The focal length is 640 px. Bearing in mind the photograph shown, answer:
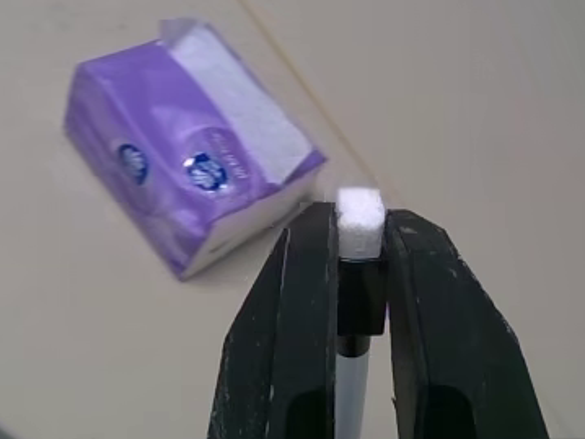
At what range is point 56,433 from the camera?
0.306 m

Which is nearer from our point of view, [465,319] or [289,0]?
[465,319]

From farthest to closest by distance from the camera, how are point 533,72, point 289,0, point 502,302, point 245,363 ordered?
point 533,72 → point 289,0 → point 502,302 → point 245,363

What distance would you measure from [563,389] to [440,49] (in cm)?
34.0

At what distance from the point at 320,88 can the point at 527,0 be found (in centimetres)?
41.2

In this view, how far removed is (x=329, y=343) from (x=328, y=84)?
46.0 centimetres

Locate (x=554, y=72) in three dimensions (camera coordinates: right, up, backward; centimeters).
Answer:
(29.6, 16.6, -71.4)

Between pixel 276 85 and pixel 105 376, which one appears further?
pixel 276 85

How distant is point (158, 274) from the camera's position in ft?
1.222

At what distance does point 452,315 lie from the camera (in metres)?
0.094

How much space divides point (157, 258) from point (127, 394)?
8.0 cm

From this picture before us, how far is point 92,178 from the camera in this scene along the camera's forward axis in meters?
0.386

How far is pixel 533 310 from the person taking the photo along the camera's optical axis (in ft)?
1.610

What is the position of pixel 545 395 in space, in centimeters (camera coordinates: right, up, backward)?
(17.4, -12.1, -45.0)

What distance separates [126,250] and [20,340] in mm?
77

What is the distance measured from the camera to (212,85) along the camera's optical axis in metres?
0.359

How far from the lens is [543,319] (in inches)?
19.32

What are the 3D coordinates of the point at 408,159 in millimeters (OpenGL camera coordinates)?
(94, 49, -522)

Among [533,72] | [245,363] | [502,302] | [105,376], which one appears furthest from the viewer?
[533,72]

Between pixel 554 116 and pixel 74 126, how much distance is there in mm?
494

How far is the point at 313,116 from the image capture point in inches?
19.67

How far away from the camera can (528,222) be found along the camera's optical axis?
54.5 cm

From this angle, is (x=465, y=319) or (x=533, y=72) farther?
(x=533, y=72)
